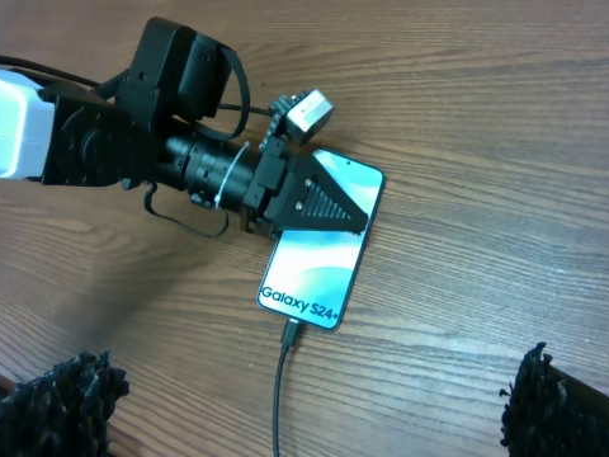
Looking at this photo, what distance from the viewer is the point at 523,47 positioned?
39.6 centimetres

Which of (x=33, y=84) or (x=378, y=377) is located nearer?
(x=33, y=84)

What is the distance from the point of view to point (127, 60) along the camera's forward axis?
0.619 m

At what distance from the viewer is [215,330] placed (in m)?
0.407

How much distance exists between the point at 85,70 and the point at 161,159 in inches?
16.97

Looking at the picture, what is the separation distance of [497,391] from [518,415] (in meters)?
0.247

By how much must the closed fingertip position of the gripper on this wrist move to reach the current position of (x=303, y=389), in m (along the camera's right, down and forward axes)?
(-0.003, 0.105, 0.262)

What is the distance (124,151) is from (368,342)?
0.244m

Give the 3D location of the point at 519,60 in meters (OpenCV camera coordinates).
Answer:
(0.210, -0.164, 0.393)

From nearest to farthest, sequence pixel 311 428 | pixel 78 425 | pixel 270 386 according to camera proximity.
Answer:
pixel 78 425 → pixel 311 428 → pixel 270 386

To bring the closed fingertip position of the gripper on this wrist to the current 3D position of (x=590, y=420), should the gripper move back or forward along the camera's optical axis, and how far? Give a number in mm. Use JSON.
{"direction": "back", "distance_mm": 27}

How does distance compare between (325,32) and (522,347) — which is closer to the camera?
(522,347)

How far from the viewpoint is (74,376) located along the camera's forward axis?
81 millimetres

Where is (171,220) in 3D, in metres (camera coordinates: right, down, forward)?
(-0.151, -0.009, 0.474)

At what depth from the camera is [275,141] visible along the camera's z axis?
0.324 m

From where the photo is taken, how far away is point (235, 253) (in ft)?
1.412

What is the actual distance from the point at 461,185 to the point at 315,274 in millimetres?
155

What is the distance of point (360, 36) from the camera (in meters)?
0.475

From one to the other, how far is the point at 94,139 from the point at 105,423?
0.737ft

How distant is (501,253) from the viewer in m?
0.338

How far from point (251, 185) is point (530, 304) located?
23.7cm

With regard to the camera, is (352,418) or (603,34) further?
(603,34)

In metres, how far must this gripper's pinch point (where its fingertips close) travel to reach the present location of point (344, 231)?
0.257

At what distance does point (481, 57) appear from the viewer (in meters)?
0.409

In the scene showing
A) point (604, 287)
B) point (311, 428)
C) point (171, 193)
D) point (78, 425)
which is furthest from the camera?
point (171, 193)

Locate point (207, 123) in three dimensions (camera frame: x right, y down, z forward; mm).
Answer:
(-118, -128, 507)

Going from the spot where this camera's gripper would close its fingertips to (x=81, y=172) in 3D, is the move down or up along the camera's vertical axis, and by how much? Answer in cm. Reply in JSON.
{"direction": "up", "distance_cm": 7.2}
